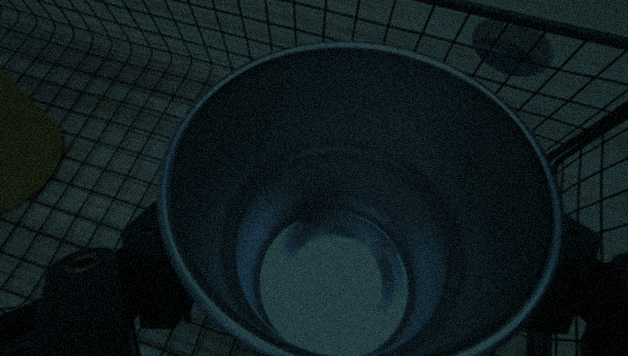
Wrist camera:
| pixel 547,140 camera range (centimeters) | 17.4 |
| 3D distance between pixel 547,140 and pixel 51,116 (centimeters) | 27.1 |
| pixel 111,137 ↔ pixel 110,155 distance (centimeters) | 1.1 |
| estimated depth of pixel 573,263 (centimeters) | 6.7 |
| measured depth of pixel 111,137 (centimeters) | 17.0 |
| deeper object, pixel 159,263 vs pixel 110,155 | pixel 110,155 |
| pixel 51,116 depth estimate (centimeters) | 17.4 |
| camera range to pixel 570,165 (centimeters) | 16.8 |
